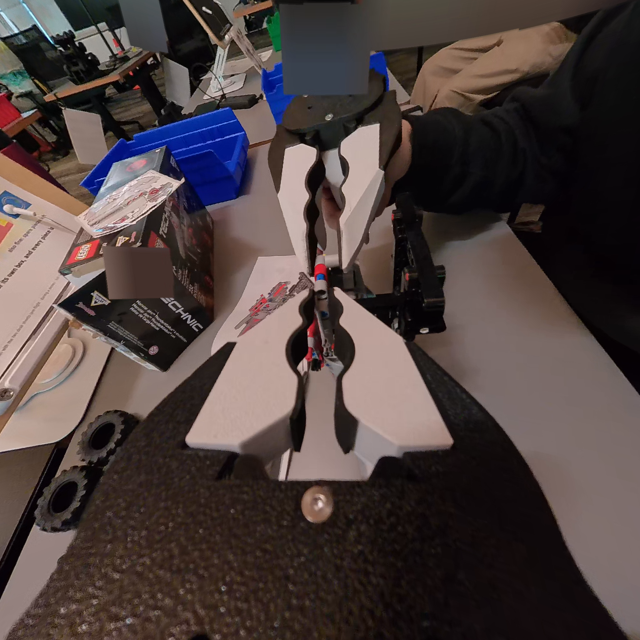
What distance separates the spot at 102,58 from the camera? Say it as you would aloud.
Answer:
One hundred seventy-two inches.
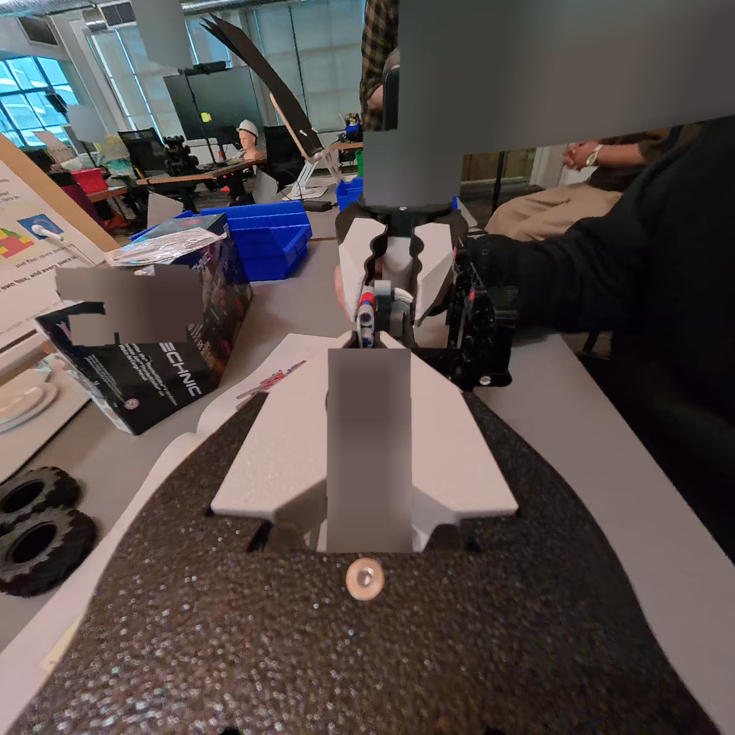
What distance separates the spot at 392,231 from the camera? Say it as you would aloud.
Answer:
Ten inches.
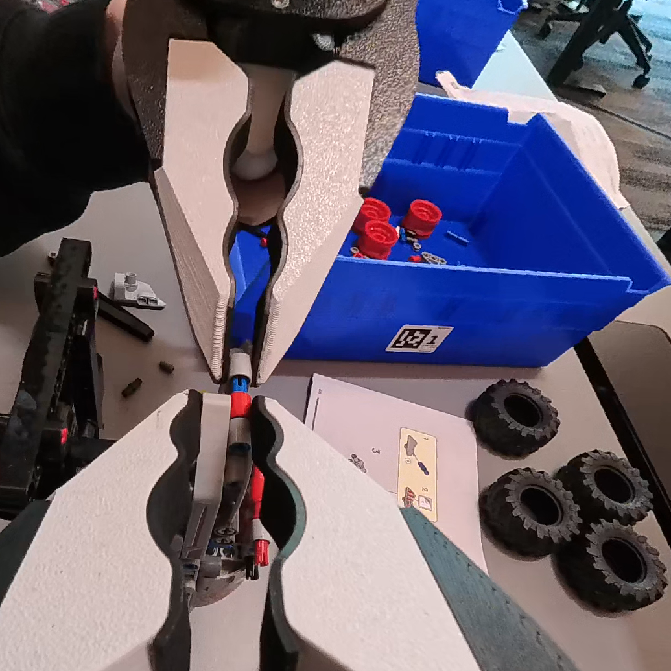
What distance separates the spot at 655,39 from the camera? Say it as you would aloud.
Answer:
One hundred seventy-two inches.
